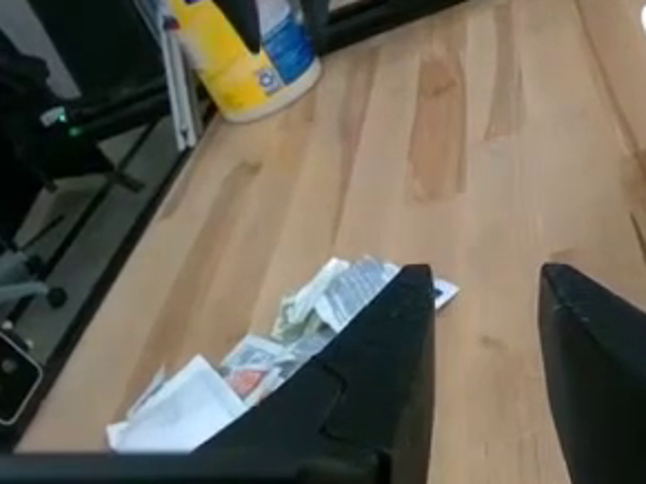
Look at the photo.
please estimate depth for pixel x=307, y=187
(A) 112.3 cm
(B) 236.5 cm
(C) 497.9 cm
(D) 53.3 cm
=> (D)
Given 200 cm, is pixel x=61, y=245 nearer the camera than that?
(A) No
(B) Yes
=> (A)
Distance from pixel x=307, y=187 to pixel x=507, y=265?
(A) 10.3 cm
(B) 5.1 cm
(C) 20.8 cm
=> (C)
Find the depth of pixel x=234, y=396.
(A) 127.5 cm
(B) 17.0 cm
(C) 33.2 cm
(D) 65.1 cm
=> (C)
Tell me by how much pixel x=240, y=249 is farther from the camera than pixel x=507, y=265.
(A) 3.2 cm
(B) 6.9 cm
(C) 31.3 cm
(D) 14.7 cm
=> (D)
